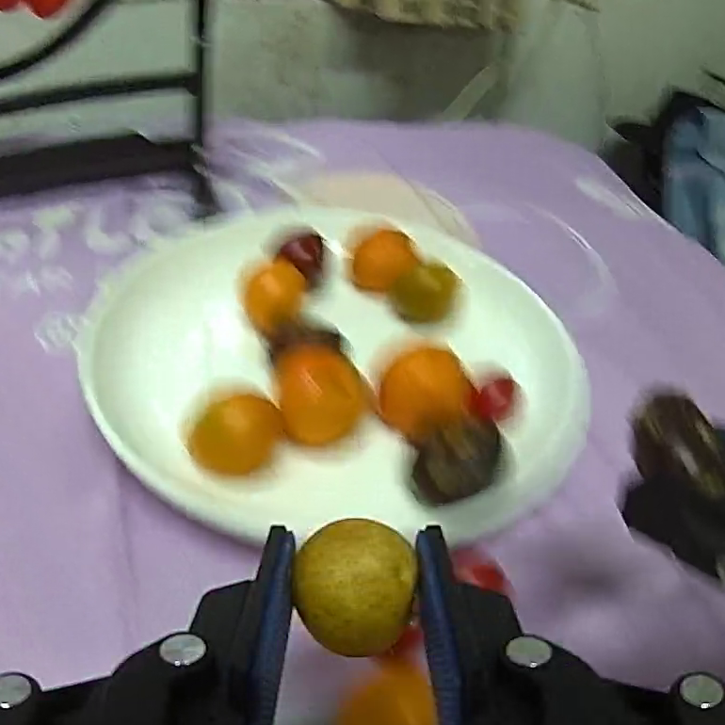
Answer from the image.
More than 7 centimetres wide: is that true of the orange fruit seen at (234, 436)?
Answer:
no
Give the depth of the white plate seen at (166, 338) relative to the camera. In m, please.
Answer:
0.304
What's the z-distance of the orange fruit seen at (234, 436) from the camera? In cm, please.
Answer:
22.8
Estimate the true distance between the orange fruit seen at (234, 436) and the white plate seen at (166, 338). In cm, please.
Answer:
10.5
